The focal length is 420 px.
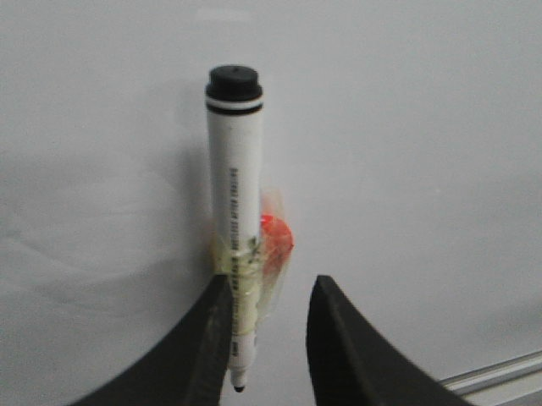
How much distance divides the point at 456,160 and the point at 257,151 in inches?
3.89

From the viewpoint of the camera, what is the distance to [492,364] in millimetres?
297

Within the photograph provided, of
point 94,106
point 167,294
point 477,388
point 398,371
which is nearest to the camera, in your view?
point 398,371

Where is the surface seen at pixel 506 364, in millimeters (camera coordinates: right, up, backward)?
(170, -128, -304)

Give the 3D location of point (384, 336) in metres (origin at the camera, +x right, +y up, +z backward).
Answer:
(0.063, -0.083, -0.232)

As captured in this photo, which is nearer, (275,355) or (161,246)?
(161,246)

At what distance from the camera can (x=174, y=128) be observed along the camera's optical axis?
0.129 meters

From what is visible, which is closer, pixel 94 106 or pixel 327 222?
pixel 94 106

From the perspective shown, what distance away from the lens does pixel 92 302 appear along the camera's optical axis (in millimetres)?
155

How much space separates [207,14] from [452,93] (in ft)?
0.312

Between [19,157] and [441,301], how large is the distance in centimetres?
21.2

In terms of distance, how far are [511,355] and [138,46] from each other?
320 millimetres

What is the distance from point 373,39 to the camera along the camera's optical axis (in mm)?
134

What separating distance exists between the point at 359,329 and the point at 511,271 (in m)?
0.194

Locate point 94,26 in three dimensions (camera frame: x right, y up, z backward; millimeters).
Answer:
(-45, 41, -108)

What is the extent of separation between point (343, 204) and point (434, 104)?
51 millimetres

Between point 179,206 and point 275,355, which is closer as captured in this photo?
point 179,206

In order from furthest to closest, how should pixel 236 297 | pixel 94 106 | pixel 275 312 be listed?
pixel 275 312 > pixel 236 297 > pixel 94 106

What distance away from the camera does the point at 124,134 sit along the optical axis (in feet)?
0.409

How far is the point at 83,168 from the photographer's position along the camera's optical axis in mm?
126

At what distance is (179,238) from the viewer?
0.152m

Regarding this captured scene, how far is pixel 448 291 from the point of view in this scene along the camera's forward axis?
0.229m

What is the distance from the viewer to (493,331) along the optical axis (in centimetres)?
27.0
